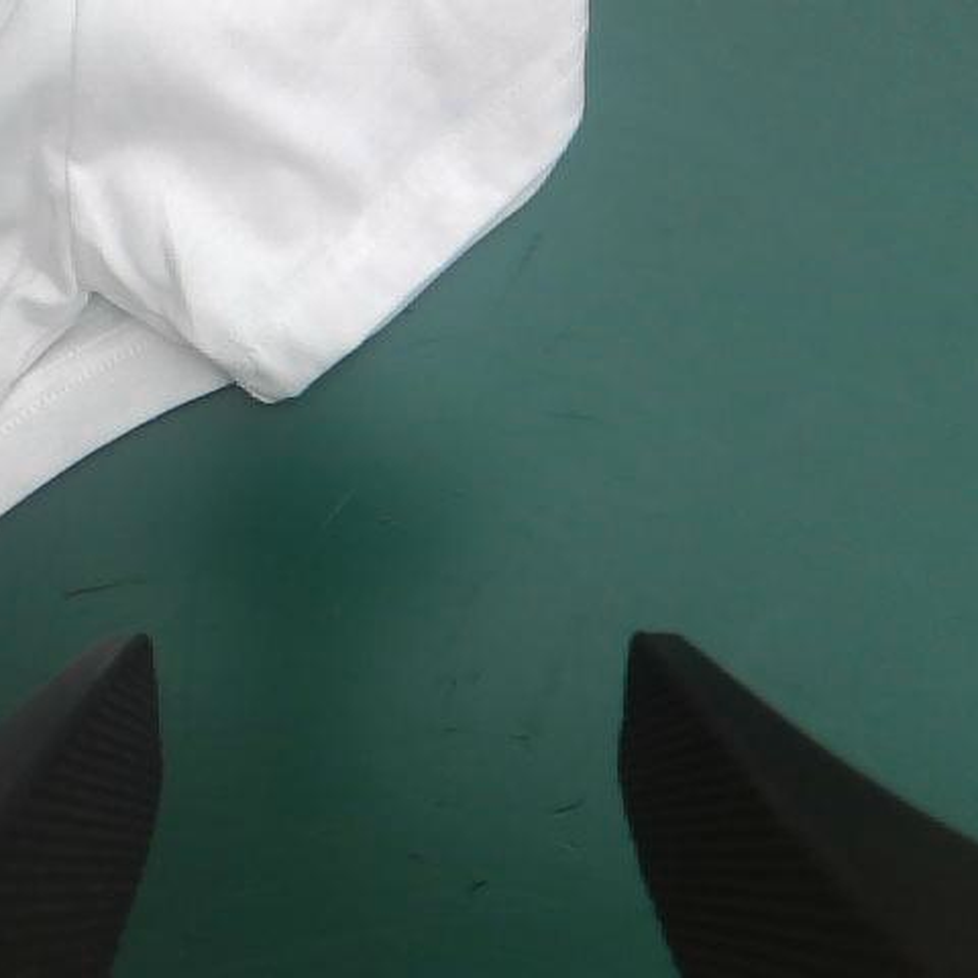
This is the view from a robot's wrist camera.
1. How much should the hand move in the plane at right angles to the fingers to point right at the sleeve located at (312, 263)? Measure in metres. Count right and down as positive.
[-0.017, -0.025]
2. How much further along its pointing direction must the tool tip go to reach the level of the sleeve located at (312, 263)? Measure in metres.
0.153
